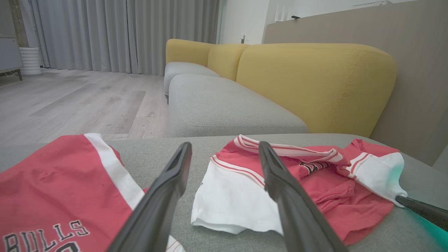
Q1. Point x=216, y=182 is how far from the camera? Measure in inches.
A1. 9.7 in

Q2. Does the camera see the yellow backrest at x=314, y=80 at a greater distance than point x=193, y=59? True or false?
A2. false

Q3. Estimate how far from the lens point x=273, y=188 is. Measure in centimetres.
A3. 8.2 cm

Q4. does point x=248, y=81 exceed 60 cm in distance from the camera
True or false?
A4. true

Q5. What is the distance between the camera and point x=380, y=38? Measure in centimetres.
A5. 76.7 cm

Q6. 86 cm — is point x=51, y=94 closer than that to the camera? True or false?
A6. false

